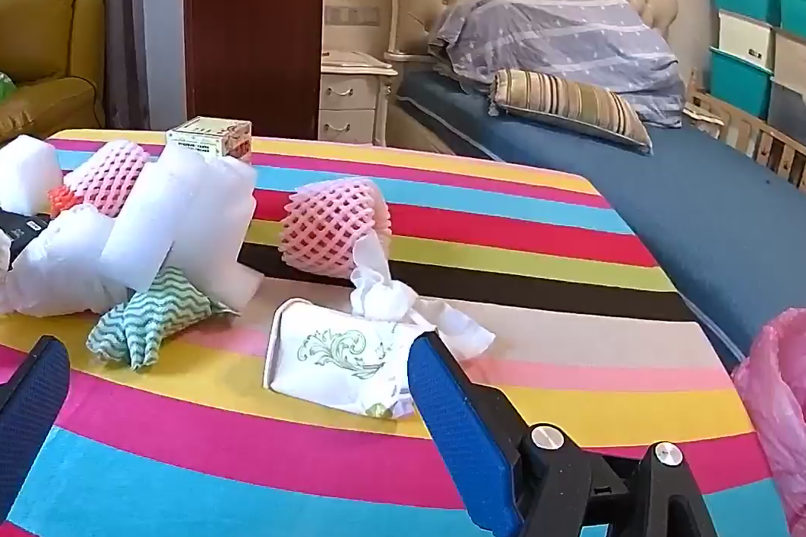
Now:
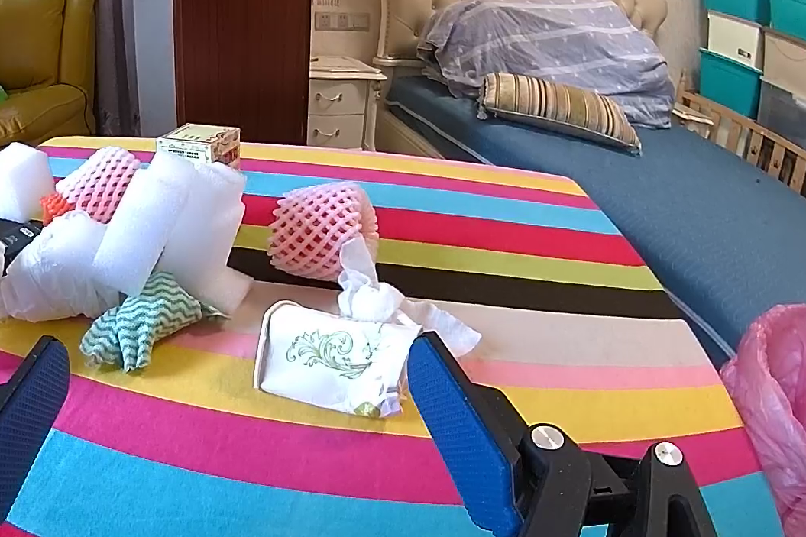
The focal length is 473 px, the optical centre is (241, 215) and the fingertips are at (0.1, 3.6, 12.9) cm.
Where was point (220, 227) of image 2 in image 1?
[230, 222]
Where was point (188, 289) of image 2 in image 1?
[197, 285]
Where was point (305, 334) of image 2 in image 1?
[317, 332]
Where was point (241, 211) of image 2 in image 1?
[251, 206]
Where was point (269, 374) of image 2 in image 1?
[279, 374]
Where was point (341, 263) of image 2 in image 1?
[354, 260]
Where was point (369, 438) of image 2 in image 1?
[379, 439]
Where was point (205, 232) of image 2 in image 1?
[216, 227]
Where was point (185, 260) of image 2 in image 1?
[194, 256]
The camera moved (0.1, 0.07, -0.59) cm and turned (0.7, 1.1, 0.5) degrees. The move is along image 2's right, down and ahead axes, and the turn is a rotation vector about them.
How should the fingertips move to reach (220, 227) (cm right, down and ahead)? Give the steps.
Same point in image 1: (230, 222)
Lens distortion: small
Without the rotation = (230, 222) rotated by (-0.7, -1.1, -0.5) degrees = (221, 228)
Disparity in x = 221 - 220 = 1 px, too small to triangulate
Estimated depth: about 30.8 cm
Right of the camera = (x - centre x) * depth / focal length = (220 - 241) * 30.8 / 473 = -1.4 cm
Down from the camera = (y - centre y) * depth / focal length = (227 - 215) * 30.8 / 473 = 0.8 cm
From the fingertips = (right, down, depth) - fingertips = (-1.4, 0.8, 30.8) - (0.1, 3.6, 12.9) = (-1.5, -2.8, 17.9) cm
Between the fingers? no
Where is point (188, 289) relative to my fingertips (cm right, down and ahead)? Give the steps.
Same point in image 1: (197, 285)
Lens distortion: small
Without the rotation = (197, 285) rotated by (-0.7, -1.1, -0.5) degrees = (188, 291)
Disparity in y = 291 - 289 = 2 px, too small to triangulate
Estimated depth: about 31.3 cm
Right of the camera = (x - centre x) * depth / focal length = (188 - 241) * 31.3 / 473 = -3.5 cm
Down from the camera = (y - centre y) * depth / focal length = (289 - 215) * 31.3 / 473 = 4.9 cm
From the fingertips = (right, down, depth) - fingertips = (-3.5, 4.9, 31.3) - (0.1, 3.6, 12.9) = (-3.6, 1.3, 18.4) cm
Between the fingers? no
